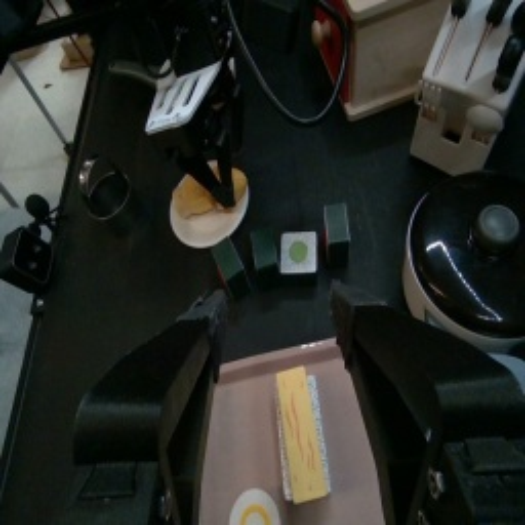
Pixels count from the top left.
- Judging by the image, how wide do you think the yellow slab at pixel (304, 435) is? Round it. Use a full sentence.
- In reality, the yellow slab at pixel (304, 435) is 3 centimeters wide.
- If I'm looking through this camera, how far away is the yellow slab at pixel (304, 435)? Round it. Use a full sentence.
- The camera is separated from the yellow slab at pixel (304, 435) by 25 centimeters.
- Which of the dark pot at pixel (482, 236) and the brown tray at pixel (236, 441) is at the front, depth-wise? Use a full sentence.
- Out of the dark pot at pixel (482, 236) and the brown tray at pixel (236, 441), closest to the camera is the dark pot.
